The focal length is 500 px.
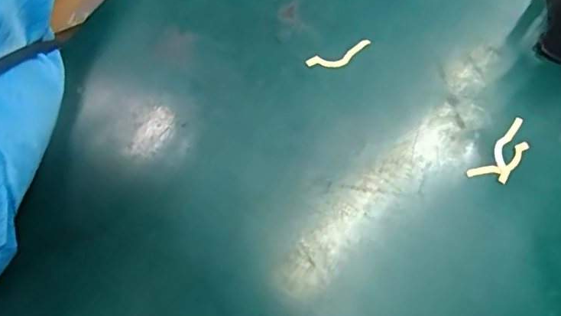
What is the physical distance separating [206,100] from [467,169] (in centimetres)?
14.1

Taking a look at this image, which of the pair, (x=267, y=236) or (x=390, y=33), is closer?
(x=267, y=236)

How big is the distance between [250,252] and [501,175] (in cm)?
13.6

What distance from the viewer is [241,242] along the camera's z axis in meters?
0.25

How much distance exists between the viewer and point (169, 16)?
0.28 meters

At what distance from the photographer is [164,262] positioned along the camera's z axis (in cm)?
24.8

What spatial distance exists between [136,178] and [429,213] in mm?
150

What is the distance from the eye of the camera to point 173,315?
0.795 feet

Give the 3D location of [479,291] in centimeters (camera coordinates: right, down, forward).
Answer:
(9.6, 6.4, 24.2)

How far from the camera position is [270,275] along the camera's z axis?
248 millimetres

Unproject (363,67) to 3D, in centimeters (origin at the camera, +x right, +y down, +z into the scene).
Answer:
(4.6, -5.0, 27.9)

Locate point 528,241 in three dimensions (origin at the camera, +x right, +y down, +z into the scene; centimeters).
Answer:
(12.2, 4.1, 24.8)

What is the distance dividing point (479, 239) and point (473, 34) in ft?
0.38

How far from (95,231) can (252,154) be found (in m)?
0.09

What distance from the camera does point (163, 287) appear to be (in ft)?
0.81

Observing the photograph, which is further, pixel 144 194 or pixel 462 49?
pixel 462 49

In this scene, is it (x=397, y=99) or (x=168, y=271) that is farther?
(x=397, y=99)

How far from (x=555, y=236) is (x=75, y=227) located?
0.777ft

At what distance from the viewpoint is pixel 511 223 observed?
0.823 ft

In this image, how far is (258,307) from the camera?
0.24 metres

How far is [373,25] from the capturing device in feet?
0.93
